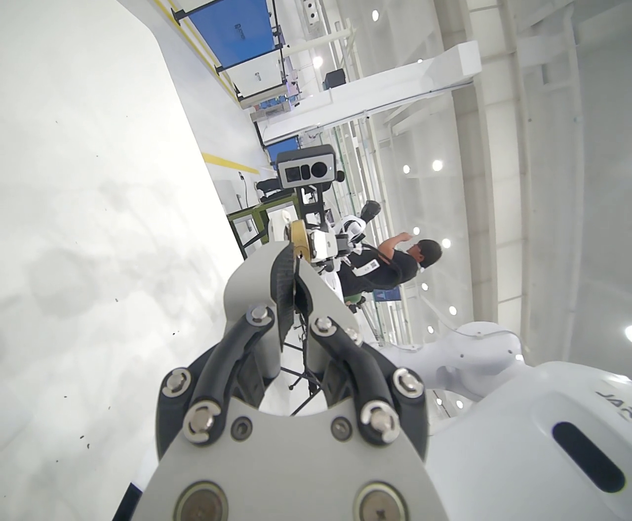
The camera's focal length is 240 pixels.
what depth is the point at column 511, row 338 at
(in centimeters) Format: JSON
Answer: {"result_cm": 38}
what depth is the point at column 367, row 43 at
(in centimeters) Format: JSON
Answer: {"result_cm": 438}
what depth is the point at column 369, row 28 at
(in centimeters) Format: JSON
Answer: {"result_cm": 426}
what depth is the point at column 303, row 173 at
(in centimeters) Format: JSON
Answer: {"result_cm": 26}
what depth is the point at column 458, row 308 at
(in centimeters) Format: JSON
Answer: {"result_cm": 460}
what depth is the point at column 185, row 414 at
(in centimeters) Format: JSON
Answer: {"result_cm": 7}
